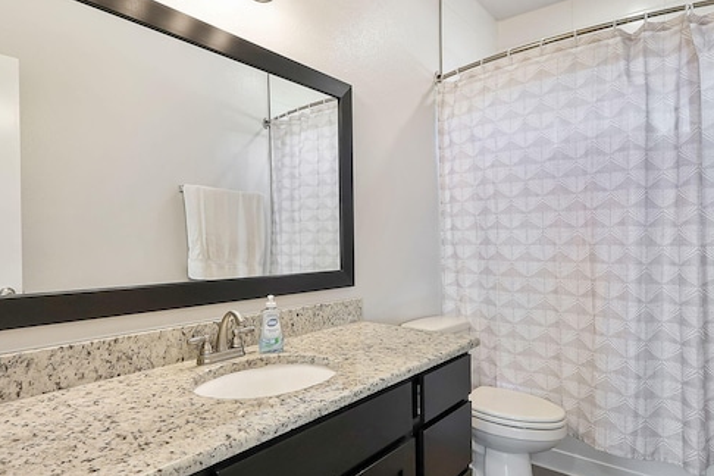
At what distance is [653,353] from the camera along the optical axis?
1647 millimetres

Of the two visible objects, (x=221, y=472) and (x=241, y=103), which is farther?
(x=241, y=103)

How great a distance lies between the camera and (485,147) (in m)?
2.08

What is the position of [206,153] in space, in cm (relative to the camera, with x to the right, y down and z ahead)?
(-46, -26, 131)

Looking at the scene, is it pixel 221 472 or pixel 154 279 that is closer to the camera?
pixel 221 472

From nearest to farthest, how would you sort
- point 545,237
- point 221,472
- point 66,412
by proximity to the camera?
1. point 221,472
2. point 66,412
3. point 545,237

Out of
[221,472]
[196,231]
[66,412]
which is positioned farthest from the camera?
[196,231]

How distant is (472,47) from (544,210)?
1296mm

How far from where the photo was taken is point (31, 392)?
3.10 feet

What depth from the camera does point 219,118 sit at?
1351mm

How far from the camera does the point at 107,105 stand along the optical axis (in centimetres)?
110

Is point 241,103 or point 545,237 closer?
point 241,103

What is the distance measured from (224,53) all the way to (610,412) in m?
2.03

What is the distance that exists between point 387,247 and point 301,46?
927mm

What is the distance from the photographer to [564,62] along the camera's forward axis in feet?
6.00

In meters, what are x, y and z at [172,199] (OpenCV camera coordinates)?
(-0.53, -0.11, 1.23)

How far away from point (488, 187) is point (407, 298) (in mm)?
690

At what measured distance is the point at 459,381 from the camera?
1.36m

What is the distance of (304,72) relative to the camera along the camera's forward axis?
5.19 feet

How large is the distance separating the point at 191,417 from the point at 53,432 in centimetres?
22

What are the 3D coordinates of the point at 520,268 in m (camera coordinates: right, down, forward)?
(0.79, 0.14, 1.97)

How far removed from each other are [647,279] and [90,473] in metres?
1.89

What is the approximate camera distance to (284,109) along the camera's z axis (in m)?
1.54
